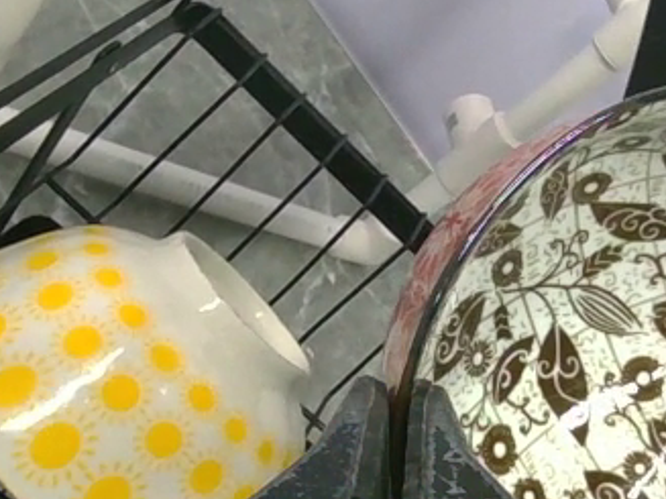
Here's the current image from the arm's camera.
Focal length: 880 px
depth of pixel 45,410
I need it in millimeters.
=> 197
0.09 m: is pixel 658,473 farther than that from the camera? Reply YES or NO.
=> YES
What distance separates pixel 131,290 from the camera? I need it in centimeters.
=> 21.5
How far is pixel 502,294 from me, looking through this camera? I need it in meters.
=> 0.189
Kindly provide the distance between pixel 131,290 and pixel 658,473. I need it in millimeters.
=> 130
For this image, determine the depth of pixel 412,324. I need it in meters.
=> 0.138
